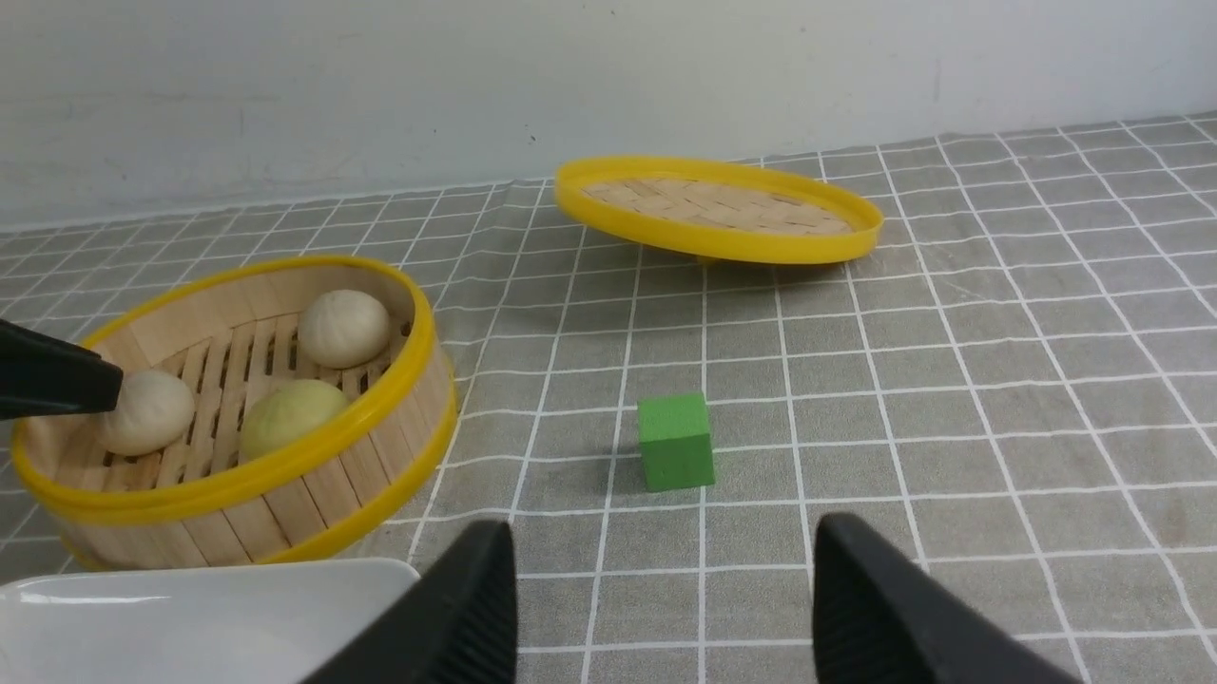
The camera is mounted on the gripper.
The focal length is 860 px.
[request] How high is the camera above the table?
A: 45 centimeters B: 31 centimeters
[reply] B
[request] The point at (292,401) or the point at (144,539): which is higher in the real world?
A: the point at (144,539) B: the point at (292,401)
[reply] B
